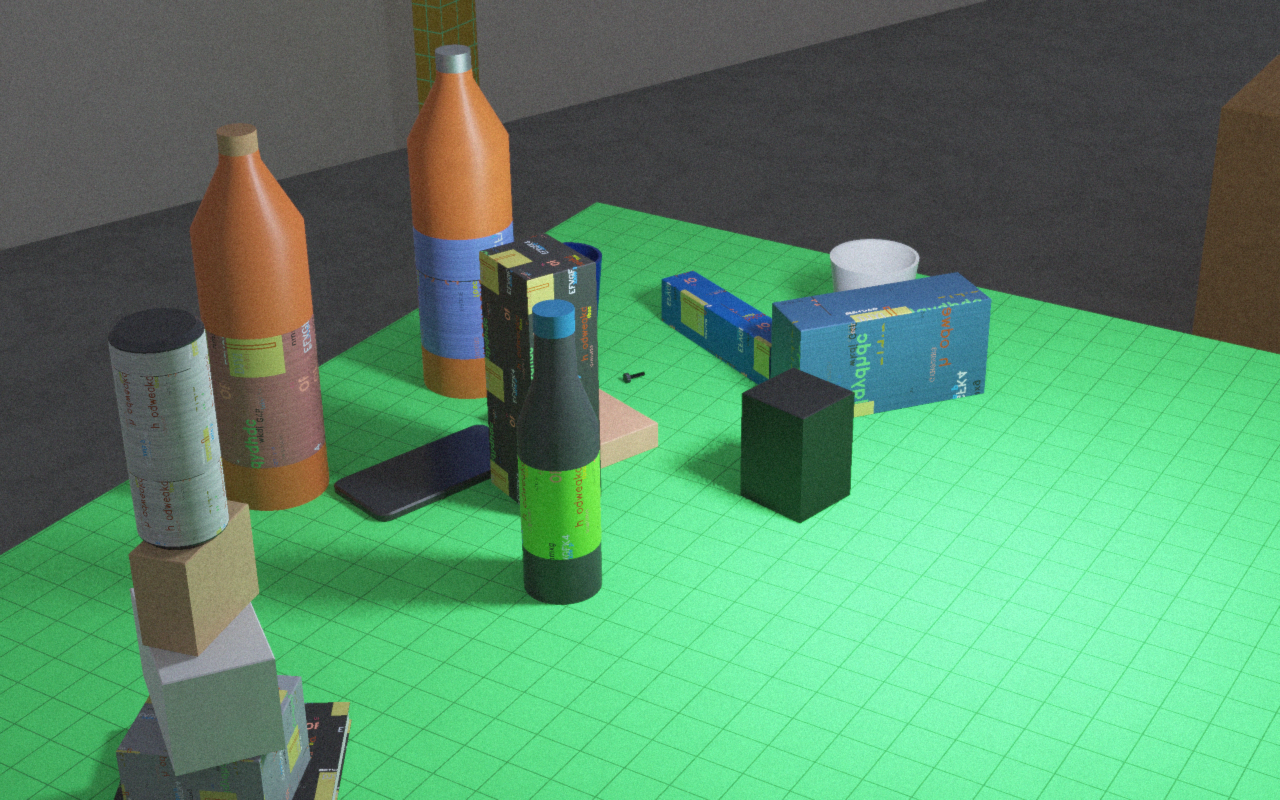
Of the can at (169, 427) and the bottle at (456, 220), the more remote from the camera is the bottle.
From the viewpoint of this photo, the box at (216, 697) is one hundred fifteen centimetres away.
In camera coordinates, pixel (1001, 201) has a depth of four hundred twenty-seven centimetres.
